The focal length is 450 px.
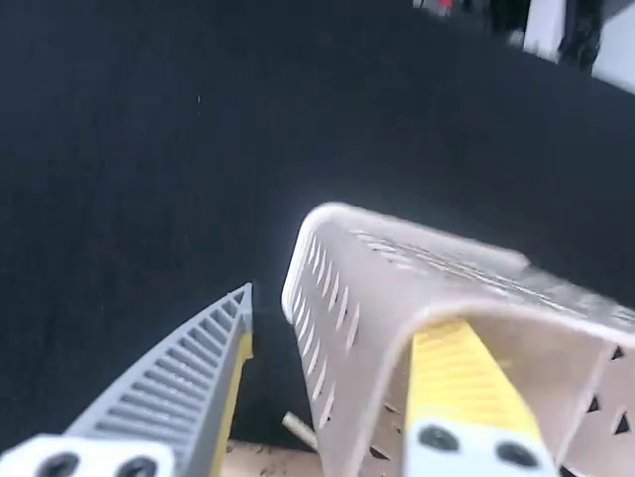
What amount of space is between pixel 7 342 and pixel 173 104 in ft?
0.536

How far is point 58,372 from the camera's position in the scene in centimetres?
24.0

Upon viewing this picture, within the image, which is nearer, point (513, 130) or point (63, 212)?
point (63, 212)

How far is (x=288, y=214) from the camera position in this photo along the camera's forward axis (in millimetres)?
285

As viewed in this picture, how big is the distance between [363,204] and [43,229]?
191 millimetres

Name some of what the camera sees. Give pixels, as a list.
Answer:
- basket (397,288)

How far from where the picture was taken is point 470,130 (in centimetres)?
32.2

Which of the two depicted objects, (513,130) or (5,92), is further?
(513,130)

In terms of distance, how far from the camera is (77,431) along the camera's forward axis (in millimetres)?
76

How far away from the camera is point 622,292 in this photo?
325 mm

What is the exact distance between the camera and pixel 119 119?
0.899 feet

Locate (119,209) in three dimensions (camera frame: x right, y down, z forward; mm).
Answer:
(-117, -17, 265)

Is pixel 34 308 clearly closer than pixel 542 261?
Yes

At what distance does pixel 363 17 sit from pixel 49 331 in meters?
0.283

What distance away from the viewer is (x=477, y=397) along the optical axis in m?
0.086

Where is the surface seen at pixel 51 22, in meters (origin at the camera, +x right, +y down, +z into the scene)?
(-0.164, -0.133, 0.276)

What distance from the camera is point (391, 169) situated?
304 mm

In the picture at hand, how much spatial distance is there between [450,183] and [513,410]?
0.247 meters
